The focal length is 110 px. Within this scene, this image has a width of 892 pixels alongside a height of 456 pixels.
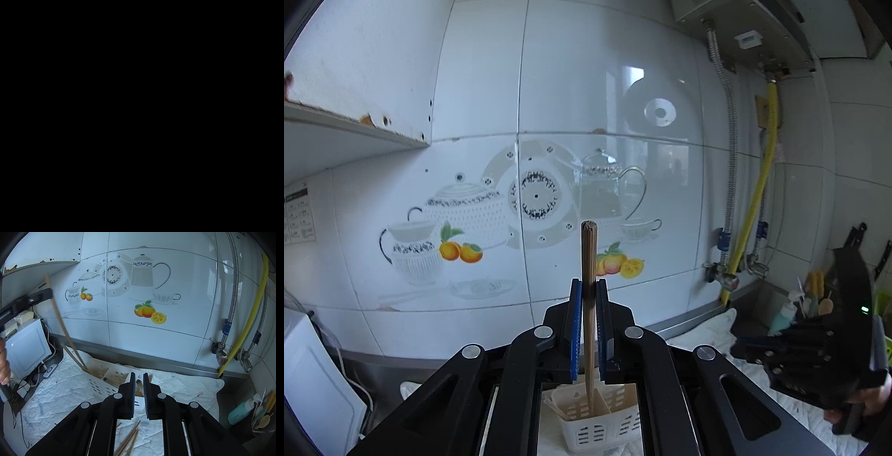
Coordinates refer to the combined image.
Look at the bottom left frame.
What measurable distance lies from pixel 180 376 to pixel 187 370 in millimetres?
34

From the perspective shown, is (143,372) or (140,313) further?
(140,313)

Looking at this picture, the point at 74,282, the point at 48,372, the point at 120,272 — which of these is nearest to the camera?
the point at 120,272

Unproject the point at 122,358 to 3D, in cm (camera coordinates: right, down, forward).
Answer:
(-5.7, 3.6, 40.3)

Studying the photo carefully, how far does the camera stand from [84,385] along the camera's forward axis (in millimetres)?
381

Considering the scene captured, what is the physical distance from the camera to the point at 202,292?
0.720 ft

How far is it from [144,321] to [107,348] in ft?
0.623

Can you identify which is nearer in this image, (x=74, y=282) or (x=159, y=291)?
(x=159, y=291)

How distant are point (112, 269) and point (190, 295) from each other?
24.3 cm

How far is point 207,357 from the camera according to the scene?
0.315 meters

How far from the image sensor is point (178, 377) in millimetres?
350

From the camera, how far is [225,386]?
31.6cm

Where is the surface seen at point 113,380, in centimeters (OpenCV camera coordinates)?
(-6.3, 8.4, 26.8)

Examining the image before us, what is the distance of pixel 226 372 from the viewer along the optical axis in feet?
0.980

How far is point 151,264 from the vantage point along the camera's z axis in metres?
0.220

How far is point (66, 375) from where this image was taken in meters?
0.405

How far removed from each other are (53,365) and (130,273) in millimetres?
553

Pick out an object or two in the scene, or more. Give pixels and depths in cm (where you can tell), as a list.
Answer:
- white appliance [25,344]
- quilted mat [60,395]: 31.4 cm
- teal bottle [239,413]
- tiled wall [155,283]: 25.0 cm
- caddy [103,375]
